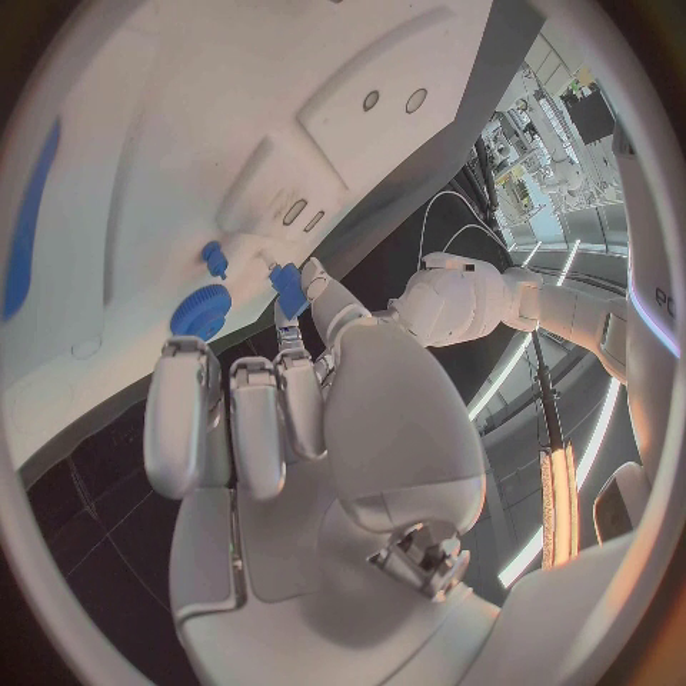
Which has the larger depth value, the point at [412, 185] or the point at [376, 197]?
Options: the point at [376, 197] | the point at [412, 185]
the point at [412, 185]
Check if the point at [345, 132] is closer to camera than the point at [332, 173].
Options: No | Yes
Yes
what's the real distance the point at [235, 242] to the point at [495, 216]
Options: 0.76 meters | 0.22 meters | 0.41 meters | 0.12 meters
0.76 meters
At what distance from the camera does the point at [217, 196] appear?
Options: 0.13 meters | 0.05 meters | 0.20 meters | 0.08 meters
0.08 meters
0.84 meters: is the point at [495, 216] farther than that from the camera?
Options: Yes | No
No
